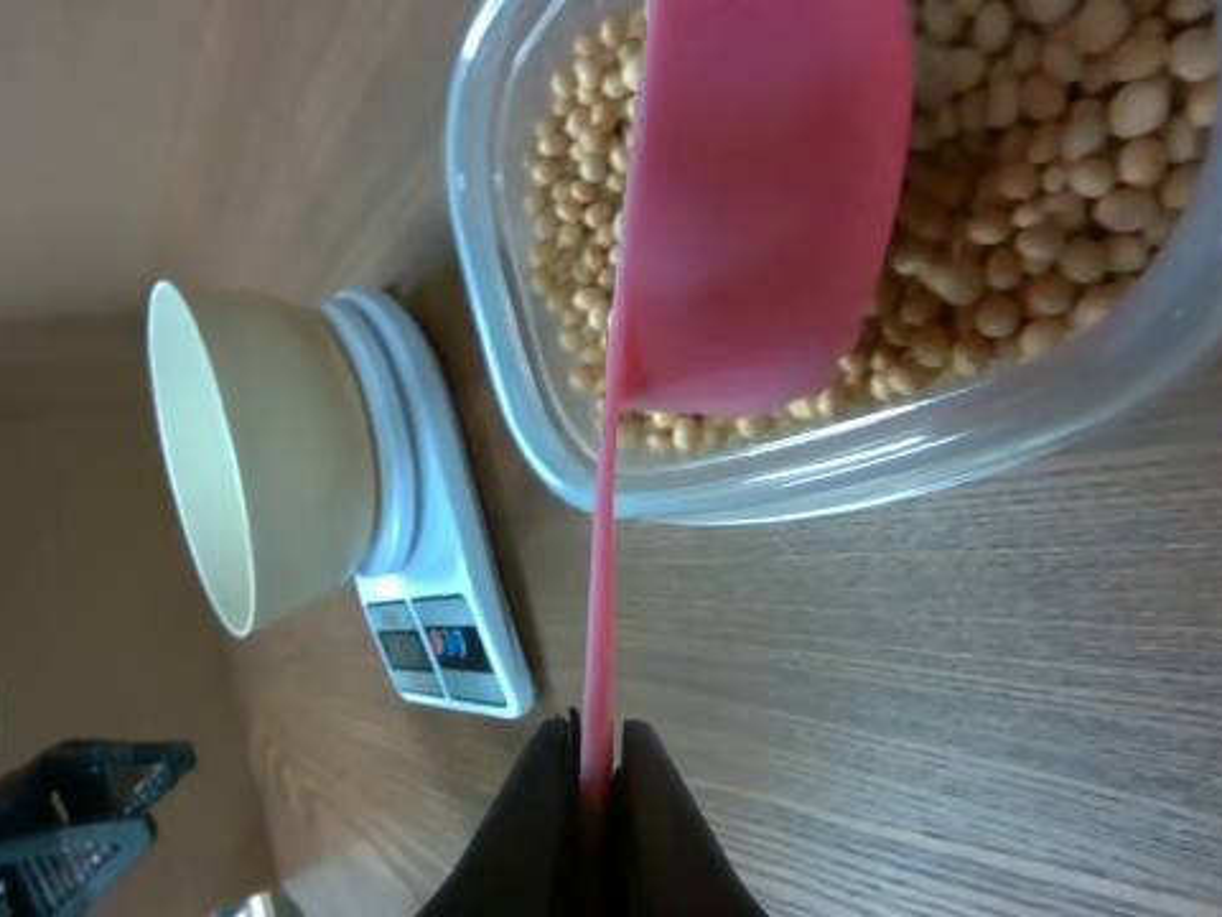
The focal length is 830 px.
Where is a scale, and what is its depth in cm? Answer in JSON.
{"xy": [428, 576], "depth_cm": 39.0}
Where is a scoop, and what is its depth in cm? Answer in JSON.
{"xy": [772, 128], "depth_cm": 10.3}
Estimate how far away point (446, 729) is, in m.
0.477
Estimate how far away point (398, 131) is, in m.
0.381
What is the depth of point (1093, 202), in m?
0.117
